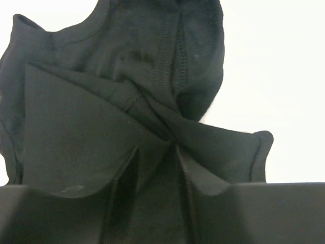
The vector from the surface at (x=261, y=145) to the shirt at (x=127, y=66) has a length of 4.6 in.
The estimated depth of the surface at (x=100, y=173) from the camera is 3.8 in.
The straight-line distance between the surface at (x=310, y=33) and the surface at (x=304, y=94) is 1.5 in.
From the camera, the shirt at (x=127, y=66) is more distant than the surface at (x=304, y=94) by 1.3 in.
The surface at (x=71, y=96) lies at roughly 7.1 in from the camera.
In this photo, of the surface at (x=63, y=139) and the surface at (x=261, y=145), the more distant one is the surface at (x=63, y=139).
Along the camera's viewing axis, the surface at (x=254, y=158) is 5.4 in out.
